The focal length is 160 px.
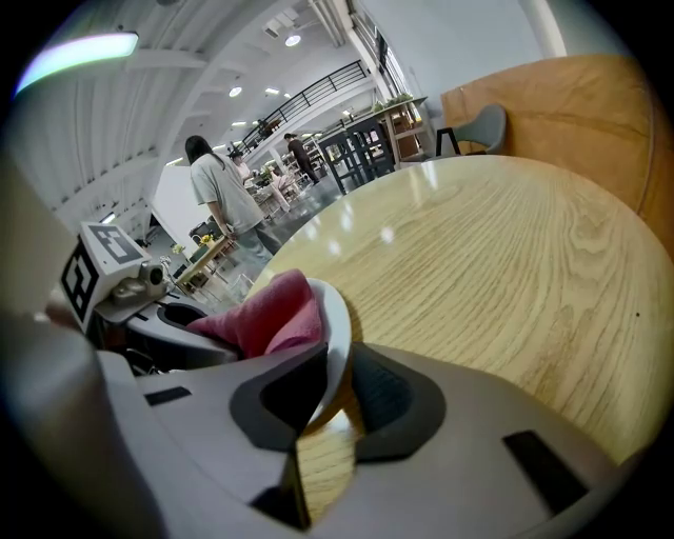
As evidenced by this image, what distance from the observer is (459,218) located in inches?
5.73

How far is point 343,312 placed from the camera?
0.126 metres

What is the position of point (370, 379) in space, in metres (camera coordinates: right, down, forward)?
(0.019, 0.068, 0.079)

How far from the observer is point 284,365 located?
71mm

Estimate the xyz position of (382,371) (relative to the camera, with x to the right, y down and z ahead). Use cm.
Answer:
(2.3, 5.6, 7.1)

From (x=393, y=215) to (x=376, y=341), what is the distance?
0.169m

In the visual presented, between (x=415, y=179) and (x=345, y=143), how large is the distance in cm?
212.6

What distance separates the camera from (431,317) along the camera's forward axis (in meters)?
0.098

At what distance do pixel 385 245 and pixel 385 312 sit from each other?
0.266 ft

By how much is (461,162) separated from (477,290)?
296 millimetres

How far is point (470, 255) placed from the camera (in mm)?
112

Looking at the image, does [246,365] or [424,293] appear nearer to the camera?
[246,365]

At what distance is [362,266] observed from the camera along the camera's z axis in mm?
167

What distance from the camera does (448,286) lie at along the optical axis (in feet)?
0.348

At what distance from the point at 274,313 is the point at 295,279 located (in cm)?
3.7

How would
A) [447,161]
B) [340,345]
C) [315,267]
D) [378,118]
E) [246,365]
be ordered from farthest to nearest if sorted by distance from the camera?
[378,118]
[447,161]
[315,267]
[340,345]
[246,365]

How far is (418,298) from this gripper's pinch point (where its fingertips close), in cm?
7.4

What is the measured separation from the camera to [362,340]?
110 mm

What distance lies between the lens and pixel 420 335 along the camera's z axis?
3.68 inches

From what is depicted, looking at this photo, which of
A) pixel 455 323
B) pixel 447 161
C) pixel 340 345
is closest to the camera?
pixel 455 323

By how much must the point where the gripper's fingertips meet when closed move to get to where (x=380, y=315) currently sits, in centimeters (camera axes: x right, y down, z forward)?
(4.0, -1.2, 1.2)

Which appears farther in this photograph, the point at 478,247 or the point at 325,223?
the point at 325,223

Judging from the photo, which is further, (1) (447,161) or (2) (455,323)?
(1) (447,161)

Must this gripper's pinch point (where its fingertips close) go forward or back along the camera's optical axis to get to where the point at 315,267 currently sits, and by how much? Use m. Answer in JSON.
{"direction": "forward", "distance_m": 0.101}

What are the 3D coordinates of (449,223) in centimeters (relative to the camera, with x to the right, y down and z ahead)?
(12.0, -4.3, 14.9)

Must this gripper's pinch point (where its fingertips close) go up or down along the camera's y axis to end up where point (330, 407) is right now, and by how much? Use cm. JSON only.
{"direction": "down", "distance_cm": 4.3}

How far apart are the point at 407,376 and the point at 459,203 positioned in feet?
0.655
